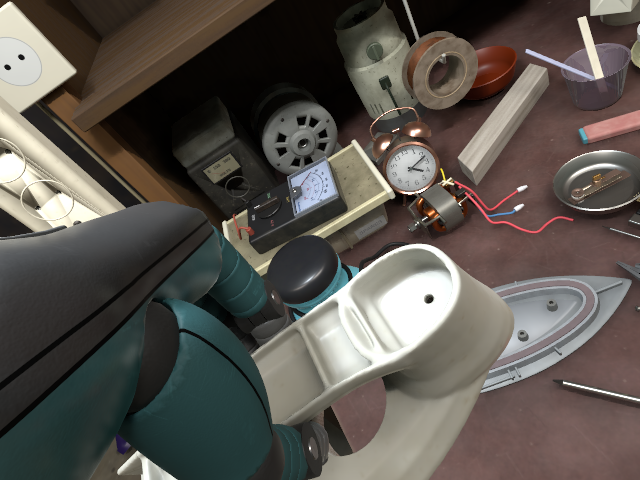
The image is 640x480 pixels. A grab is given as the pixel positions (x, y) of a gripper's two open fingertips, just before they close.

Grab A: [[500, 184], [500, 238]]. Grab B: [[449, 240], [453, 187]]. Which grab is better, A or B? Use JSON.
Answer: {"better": "B", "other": "misses"}

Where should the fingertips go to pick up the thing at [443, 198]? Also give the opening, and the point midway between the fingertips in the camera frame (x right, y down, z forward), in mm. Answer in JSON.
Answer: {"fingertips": [[429, 241], [452, 190]], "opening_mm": 85, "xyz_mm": [154, -32, 560]}

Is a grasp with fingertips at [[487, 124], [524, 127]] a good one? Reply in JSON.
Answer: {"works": true}

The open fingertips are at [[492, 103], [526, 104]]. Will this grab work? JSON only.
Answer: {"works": false, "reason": "finger_hits_object"}

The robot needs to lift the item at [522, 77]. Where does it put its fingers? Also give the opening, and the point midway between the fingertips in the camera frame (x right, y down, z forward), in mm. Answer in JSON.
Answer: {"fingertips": [[479, 126], [531, 127]], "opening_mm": 73, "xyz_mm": [259, -159, 622]}

